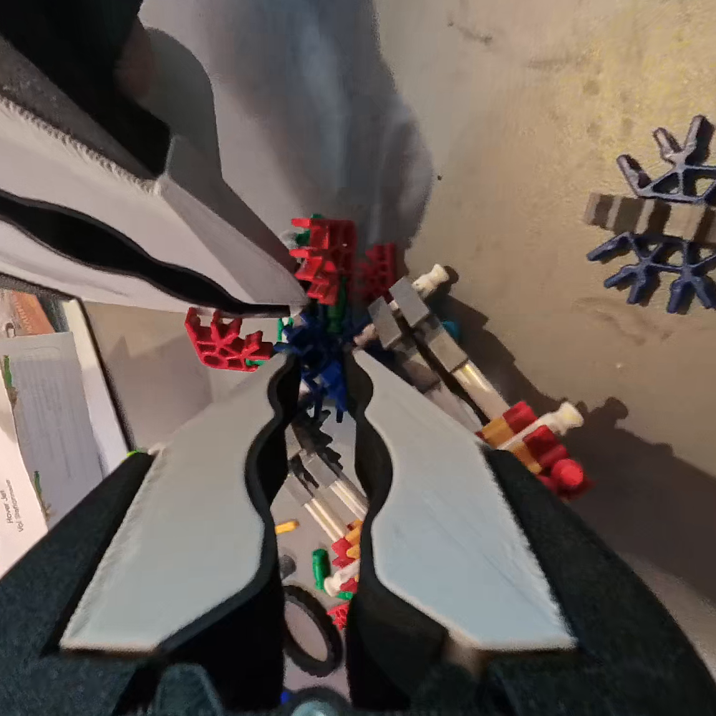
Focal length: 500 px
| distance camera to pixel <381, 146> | 16 centimeters. |
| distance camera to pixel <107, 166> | 10 centimeters. |
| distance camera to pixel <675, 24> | 11 centimeters. |
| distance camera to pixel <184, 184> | 11 centimeters. |
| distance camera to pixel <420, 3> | 14 centimeters. |
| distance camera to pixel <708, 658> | 13 centimeters. |
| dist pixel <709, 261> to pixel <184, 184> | 11 centimeters. |
